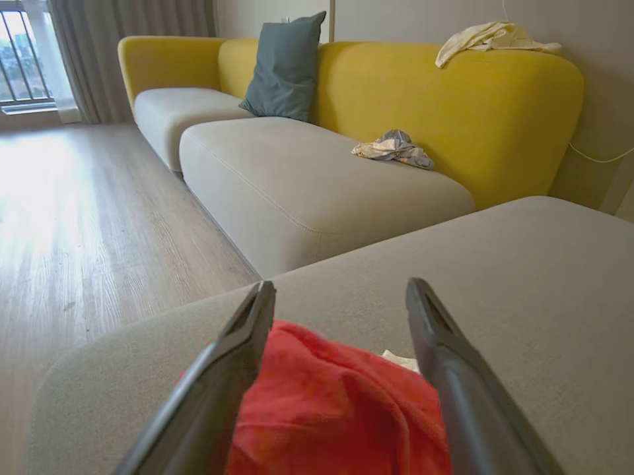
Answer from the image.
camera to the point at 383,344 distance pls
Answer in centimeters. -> 36.5 cm
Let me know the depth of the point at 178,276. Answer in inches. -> 41.2 in
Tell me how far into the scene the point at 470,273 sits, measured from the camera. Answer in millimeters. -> 474 mm
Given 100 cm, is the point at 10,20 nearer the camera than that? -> no
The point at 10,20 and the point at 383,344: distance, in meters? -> 3.454 m
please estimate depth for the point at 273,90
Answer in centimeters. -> 141.8 cm
